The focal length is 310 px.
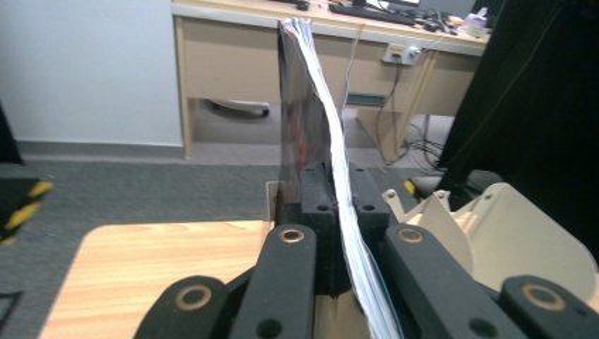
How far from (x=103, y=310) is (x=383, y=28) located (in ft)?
4.80

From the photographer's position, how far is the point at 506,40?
1.25m

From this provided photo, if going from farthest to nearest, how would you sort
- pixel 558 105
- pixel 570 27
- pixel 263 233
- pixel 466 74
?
pixel 466 74 > pixel 558 105 > pixel 570 27 > pixel 263 233

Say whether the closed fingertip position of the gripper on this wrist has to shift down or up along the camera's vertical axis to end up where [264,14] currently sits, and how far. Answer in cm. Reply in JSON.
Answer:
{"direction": "up", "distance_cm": 64.0}

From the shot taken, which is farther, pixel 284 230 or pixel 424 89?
pixel 424 89

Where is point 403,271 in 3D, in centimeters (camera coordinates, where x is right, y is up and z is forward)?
(2.1, -2.1, 6.3)

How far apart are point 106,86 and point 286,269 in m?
1.55

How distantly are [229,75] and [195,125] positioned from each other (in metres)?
0.61

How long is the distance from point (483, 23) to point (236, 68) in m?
1.43

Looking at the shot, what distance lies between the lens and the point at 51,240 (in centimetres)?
110.0

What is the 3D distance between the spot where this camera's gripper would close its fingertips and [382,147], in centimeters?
182.9

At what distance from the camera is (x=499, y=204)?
385 millimetres

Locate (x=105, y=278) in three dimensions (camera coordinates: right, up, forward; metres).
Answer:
(-0.234, -0.133, 0.366)

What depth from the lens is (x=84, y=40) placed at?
46.91 inches

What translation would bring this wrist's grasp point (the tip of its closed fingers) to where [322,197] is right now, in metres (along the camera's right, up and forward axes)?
(-0.004, -0.001, -0.027)

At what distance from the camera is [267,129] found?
6.537 ft

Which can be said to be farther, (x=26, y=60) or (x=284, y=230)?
(x=26, y=60)

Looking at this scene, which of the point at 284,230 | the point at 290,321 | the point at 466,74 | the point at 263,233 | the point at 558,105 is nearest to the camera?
the point at 290,321

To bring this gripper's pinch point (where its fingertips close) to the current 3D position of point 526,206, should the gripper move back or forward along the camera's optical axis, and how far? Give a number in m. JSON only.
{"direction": "forward", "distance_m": 0.240}

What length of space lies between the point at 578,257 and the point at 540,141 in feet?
4.50

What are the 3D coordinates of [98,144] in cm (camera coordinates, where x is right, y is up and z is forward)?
(-97.4, 11.7, 147.1)

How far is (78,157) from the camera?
4.852 ft

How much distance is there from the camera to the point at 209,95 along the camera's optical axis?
56.53 inches

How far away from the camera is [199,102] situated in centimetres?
211.9

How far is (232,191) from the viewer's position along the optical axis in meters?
1.47

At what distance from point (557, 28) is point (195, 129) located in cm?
176.8

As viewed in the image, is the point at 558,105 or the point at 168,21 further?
the point at 558,105
